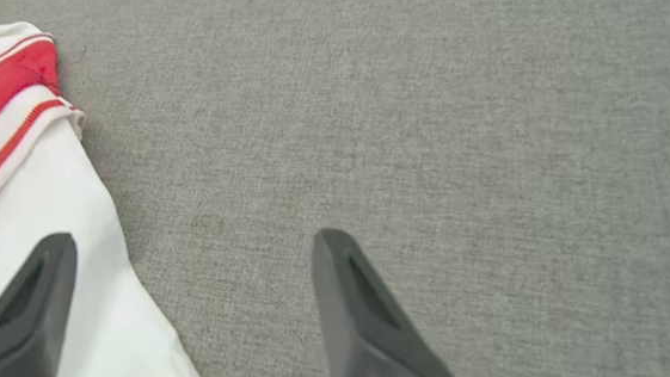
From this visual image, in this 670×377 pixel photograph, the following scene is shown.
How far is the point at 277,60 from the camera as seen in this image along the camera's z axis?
0.784 ft

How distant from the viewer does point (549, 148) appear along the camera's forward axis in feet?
0.646

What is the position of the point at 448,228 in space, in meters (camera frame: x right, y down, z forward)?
(0.031, 0.011, 0.183)

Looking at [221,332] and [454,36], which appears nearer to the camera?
[221,332]

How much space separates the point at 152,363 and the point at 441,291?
82 mm

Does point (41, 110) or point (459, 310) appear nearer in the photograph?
point (459, 310)

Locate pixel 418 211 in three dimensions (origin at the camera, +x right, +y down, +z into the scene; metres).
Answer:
(0.023, 0.007, 0.188)

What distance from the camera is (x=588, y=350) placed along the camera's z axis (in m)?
0.160

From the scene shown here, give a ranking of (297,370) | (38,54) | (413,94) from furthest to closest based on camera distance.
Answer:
(38,54)
(413,94)
(297,370)

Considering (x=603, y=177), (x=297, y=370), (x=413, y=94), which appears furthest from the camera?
(x=413, y=94)

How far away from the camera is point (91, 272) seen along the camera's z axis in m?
0.172

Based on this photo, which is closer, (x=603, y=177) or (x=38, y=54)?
(x=603, y=177)

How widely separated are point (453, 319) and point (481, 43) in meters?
0.110

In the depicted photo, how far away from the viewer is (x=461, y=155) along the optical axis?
199 mm

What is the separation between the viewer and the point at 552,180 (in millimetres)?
190

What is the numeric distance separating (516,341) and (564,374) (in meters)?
0.012

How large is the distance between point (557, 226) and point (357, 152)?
0.061 metres

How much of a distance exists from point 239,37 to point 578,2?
0.129m

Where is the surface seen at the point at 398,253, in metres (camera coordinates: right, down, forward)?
(0.017, 0.018, 0.180)

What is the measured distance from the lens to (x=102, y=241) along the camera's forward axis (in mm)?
177

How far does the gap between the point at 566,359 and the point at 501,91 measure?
0.299 feet

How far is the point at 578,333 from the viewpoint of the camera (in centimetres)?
16.3

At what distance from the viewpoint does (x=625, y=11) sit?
233 millimetres
